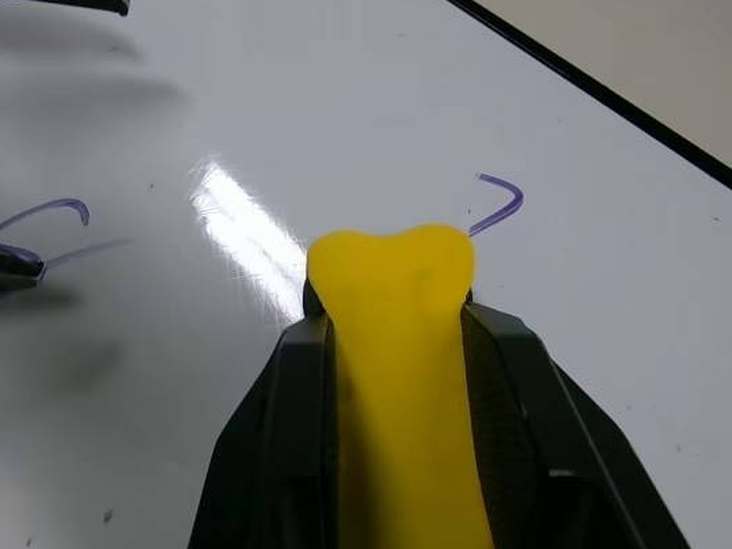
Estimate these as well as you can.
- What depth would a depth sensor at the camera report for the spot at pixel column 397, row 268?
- 0.101m
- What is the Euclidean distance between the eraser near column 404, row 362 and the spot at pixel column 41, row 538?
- 0.087m
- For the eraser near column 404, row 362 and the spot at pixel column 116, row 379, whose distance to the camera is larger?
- The spot at pixel column 116, row 379
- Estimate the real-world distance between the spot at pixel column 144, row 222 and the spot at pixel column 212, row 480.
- 0.090m
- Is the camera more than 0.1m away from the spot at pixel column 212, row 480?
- No
